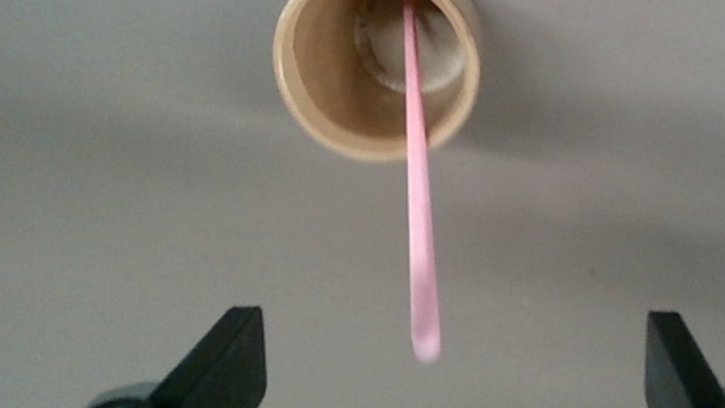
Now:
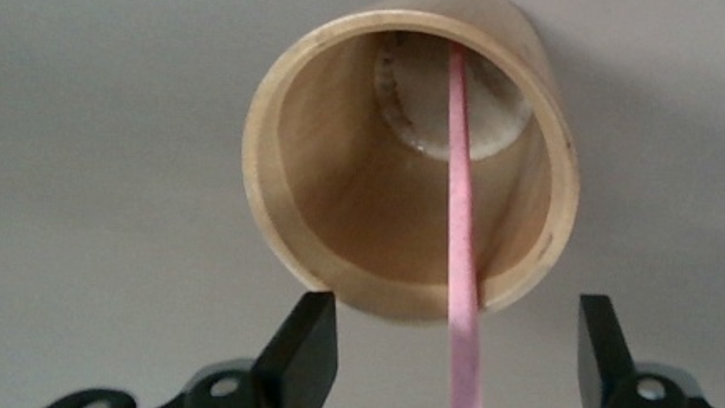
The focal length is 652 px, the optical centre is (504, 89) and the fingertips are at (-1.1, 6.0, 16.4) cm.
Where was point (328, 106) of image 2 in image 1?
[323, 46]
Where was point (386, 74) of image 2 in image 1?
[363, 35]
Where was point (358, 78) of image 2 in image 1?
[342, 33]
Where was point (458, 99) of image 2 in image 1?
[411, 38]
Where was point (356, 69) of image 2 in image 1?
[340, 26]
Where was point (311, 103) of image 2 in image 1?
[311, 39]
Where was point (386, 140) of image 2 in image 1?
[367, 82]
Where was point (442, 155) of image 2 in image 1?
[408, 90]
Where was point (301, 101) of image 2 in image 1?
[306, 32]
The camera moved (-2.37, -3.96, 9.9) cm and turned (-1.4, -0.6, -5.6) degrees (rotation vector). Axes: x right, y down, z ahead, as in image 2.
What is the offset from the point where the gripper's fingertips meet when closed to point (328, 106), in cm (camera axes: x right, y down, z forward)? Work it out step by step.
In image 1: (323, 46)
Lens distortion: small
With the camera's turn undone = (323, 46) rotated by (1.4, 0.6, 5.6) degrees = (336, 13)
Parallax in y = 13 - 106 = -93 px
Pixels from centre = 13 - 89 = -76 px
Depth = (focal length · move down - pixels from centre · move ahead) / parallax = (652 · (-3.96) - (-76) · 9.9) / (-93) = (-2581.92 - (-752.4)) / (-93) = -1829.52 / (-93) = 19.7 cm
Right of the camera = (x - centre x) · depth / focal length = (328 - 504) · 19.7 / 652 = -5.3 cm
Down from the camera = (y - centre y) · depth / focal length = (106 - 89) · 19.7 / 652 = 0.5 cm
From the fingertips = (right, down, depth) - fingertips = (-5.3, 0.5, 19.7) - (-1.1, 6.0, 16.4) = (-4.2, -5.5, 3.3) cm
Between the fingers? no
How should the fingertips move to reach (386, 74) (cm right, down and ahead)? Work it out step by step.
In image 1: (363, 35)
Lens distortion: small
With the camera's turn undone = (363, 35) rotated by (1.4, 0.6, 5.6) degrees = (376, 6)
Parallax in y = 6 - 74 = -68 px
Pixels from centre = 6 - 89 = -83 px
Depth = (focal length · move down - pixels from centre · move ahead) / parallax = (652 · (-3.96) - (-83) · 9.9) / (-68) = (-2581.92 - (-821.7)) / (-68) = -1760.22 / (-68) = 25.9 cm
Right of the camera = (x - centre x) · depth / focal length = (386 - 504) · 25.9 / 652 = -4.7 cm
Down from the camera = (y - centre y) · depth / focal length = (74 - 89) · 25.9 / 652 = -0.6 cm
From the fingertips = (right, down, depth) - fingertips = (-4.7, -0.6, 25.9) - (-1.1, 6.0, 16.4) = (-3.6, -6.6, 9.5) cm
Between the fingers? no
